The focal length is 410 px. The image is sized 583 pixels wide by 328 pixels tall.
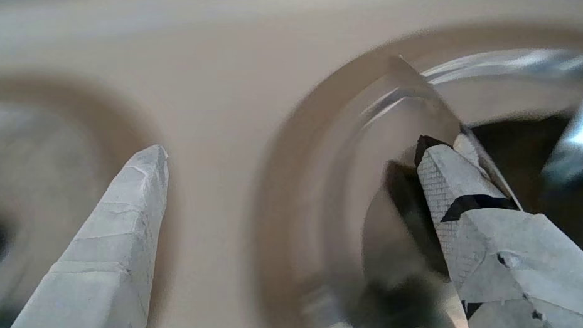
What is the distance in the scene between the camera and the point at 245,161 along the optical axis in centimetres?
21.6

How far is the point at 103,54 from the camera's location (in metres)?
0.268

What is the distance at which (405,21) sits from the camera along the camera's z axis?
0.274 meters

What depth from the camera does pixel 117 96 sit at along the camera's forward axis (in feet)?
0.798

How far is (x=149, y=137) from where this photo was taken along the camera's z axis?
0.742 feet
